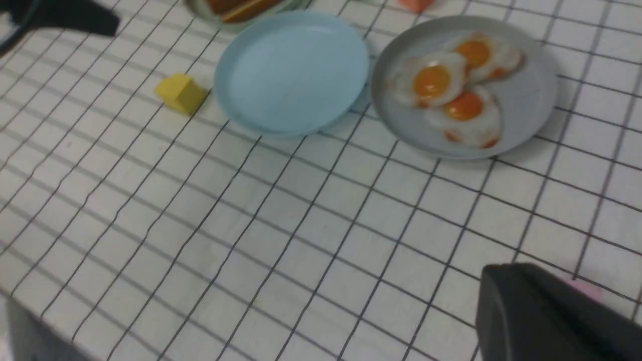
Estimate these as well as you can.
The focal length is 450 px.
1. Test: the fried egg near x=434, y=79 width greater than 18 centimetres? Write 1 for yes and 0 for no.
0
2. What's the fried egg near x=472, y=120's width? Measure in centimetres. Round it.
Just about 6 centimetres.
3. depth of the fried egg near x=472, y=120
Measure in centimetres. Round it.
46 centimetres.
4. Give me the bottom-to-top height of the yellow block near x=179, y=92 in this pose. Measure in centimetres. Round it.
It's 3 centimetres tall.
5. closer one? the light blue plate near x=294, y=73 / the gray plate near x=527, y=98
Closer: the gray plate
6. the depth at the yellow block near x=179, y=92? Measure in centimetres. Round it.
52 centimetres.
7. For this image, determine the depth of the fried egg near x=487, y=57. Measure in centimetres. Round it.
Looks like 49 centimetres.
